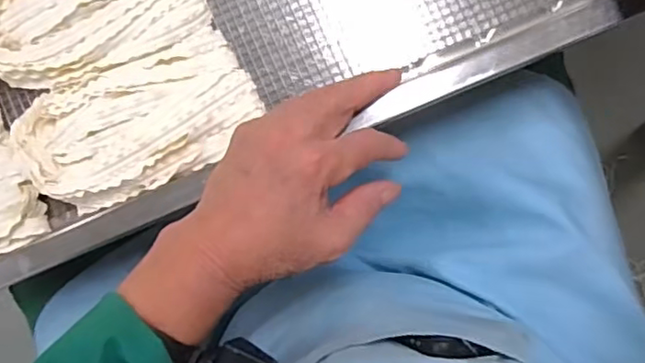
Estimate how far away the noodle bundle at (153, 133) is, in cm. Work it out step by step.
Opposite edges: (28, 170), (254, 82)
Real size ≈ 15.7 cm
Size in the image = √((254 − 28)² + (170 − 82)²) = 243 px
Focal length ≈ 630 px
Distance from the camera = focal length × real size / size in the image = 630 × 15.7 / 243 = 40.7 cm
